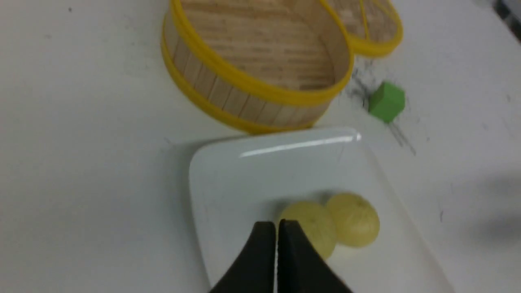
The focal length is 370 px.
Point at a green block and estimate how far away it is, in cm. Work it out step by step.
Location: (388, 98)
Opposite edges: (375, 116), (399, 88)
Span in the image = sqrt((399 - 375)^2 + (116 - 88)^2) = 37 px
Actual span: about 4.9 cm
Depth = focal length * actual span / span in the image = 370 * 4.9 / 37 = 49.0 cm
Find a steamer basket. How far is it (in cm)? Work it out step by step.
Location: (257, 53)
Opposite edges: (167, 66), (352, 66)
Span in the image = 352 - 167 = 185 px
Actual span: about 21.4 cm
Depth = focal length * actual span / span in the image = 370 * 21.4 / 185 = 42.8 cm
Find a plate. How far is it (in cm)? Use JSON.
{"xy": [257, 173], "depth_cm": 37.3}
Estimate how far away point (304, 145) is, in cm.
41.8
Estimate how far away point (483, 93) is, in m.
0.72
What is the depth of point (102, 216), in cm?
29.5
